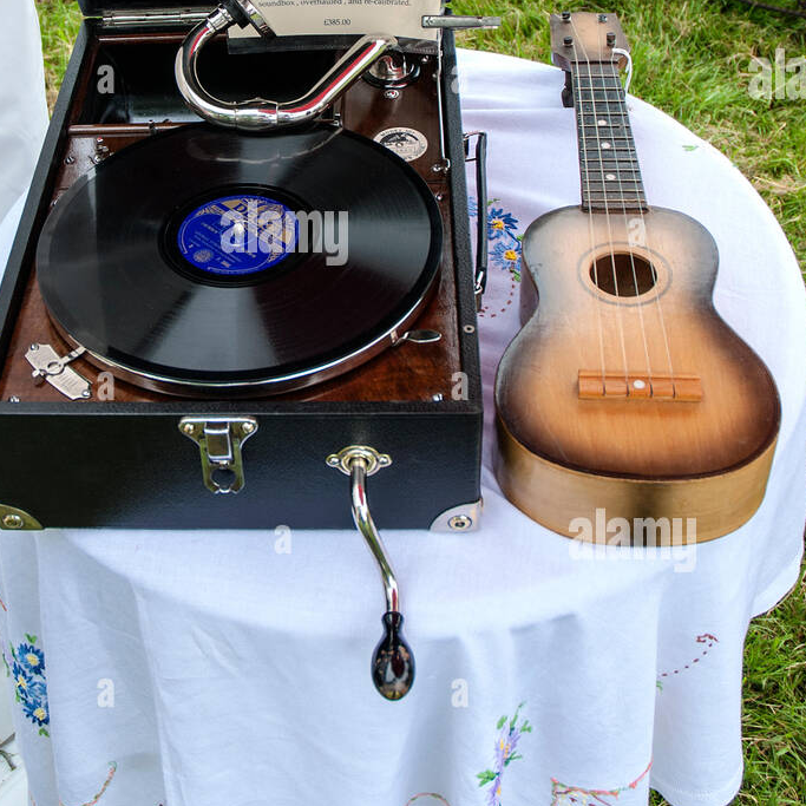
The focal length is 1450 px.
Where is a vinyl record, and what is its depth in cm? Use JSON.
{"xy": [238, 256], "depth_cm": 89.9}
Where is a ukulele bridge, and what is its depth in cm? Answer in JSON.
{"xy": [641, 386], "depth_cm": 83.5}
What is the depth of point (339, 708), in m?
0.842
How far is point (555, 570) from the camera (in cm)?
82.4
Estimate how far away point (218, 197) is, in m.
0.945
